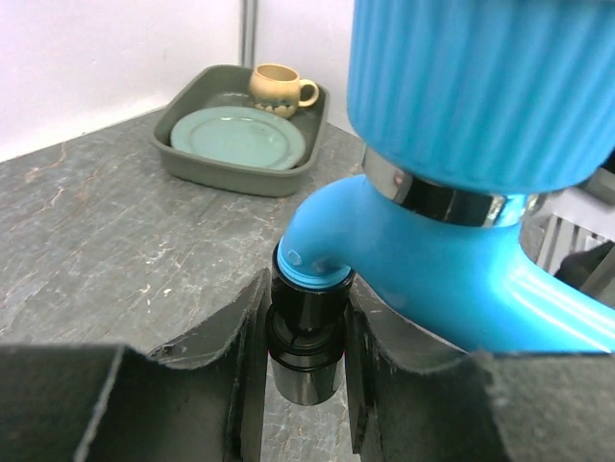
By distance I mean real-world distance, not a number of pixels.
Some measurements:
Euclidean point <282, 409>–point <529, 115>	14.2 in
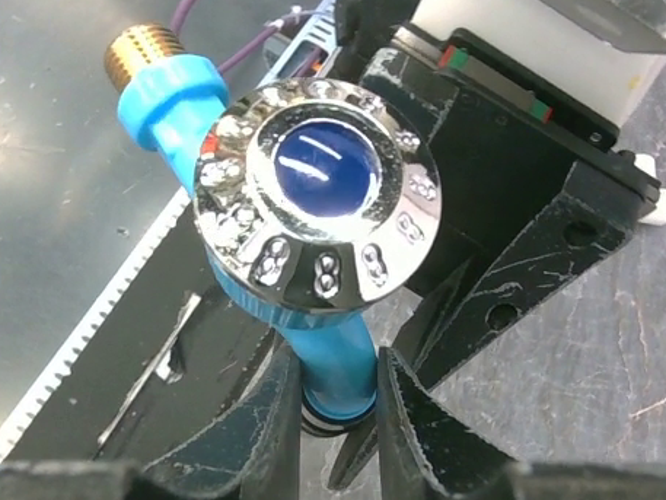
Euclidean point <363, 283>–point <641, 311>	19.4 in
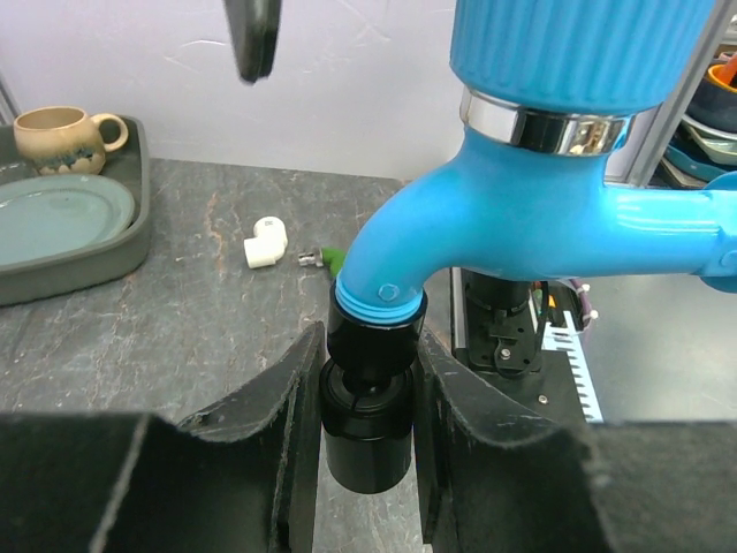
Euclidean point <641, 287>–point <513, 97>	21.5 in
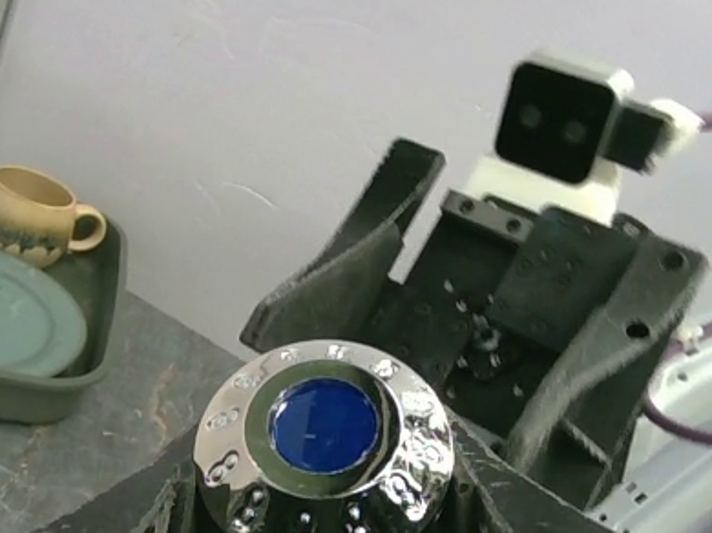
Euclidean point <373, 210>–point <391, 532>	7.5 in
